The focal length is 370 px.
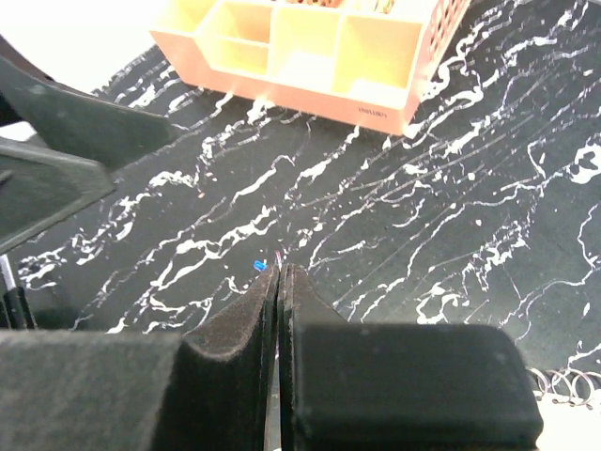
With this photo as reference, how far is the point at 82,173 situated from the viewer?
0.461ft

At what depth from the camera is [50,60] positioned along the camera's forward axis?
0.535m

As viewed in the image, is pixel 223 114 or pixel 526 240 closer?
pixel 526 240

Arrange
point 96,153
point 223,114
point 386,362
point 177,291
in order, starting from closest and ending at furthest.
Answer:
1. point 386,362
2. point 96,153
3. point 177,291
4. point 223,114

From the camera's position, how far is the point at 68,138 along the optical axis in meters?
0.223

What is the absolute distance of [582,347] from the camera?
271 millimetres

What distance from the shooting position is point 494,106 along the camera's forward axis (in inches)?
14.88

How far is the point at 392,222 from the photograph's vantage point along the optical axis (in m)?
0.351

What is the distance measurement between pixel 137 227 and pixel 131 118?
23.6cm

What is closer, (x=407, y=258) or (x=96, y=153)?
(x=96, y=153)

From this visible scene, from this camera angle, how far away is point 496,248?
31.7 cm

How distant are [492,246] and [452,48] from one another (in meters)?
0.249

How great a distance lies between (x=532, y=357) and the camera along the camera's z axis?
0.904 feet

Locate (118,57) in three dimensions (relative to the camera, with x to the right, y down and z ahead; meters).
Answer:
(-0.290, -0.272, 0.582)

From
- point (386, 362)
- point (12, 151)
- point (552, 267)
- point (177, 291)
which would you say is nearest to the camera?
point (386, 362)

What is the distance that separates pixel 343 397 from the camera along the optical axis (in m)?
0.036

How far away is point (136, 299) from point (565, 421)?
1.262 feet

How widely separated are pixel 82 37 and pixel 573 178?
652 millimetres

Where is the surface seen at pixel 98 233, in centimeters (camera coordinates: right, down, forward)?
(-24.4, 0.5, 44.0)

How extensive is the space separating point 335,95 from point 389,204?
0.128 meters

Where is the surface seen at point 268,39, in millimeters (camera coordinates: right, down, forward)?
(-40, -227, 441)

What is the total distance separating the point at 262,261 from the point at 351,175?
0.420 feet

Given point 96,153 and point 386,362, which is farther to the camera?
point 96,153
